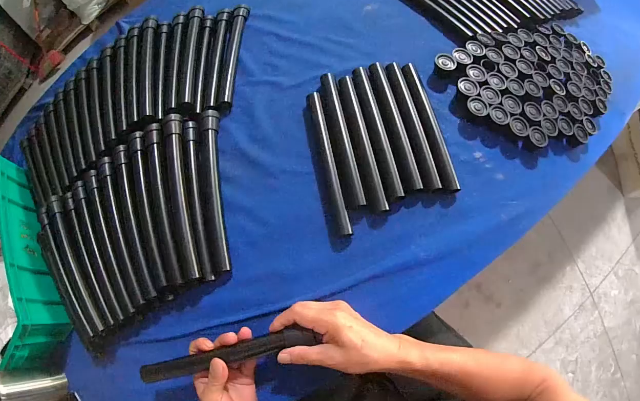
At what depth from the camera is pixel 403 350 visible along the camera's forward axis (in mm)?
313

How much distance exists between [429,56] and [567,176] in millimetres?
315

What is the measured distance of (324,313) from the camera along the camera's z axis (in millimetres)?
312

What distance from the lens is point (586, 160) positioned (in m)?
0.407

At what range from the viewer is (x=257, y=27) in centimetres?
53.7

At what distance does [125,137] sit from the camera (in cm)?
43.1

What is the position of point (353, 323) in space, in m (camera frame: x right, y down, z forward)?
(0.033, 0.129, 0.311)

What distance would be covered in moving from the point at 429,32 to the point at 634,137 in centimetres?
122.8

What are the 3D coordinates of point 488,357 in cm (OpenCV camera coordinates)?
(20.2, 19.0, 30.6)

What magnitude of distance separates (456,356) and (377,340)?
0.333 feet

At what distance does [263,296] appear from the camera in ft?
1.299

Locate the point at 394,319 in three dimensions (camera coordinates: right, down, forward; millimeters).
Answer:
(97, 157, 384)

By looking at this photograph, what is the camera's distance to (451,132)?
43.6 centimetres

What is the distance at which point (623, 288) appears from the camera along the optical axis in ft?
2.815

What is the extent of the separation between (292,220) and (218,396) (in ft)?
0.814

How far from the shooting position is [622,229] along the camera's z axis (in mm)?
919

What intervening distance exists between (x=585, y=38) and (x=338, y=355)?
2.558 feet
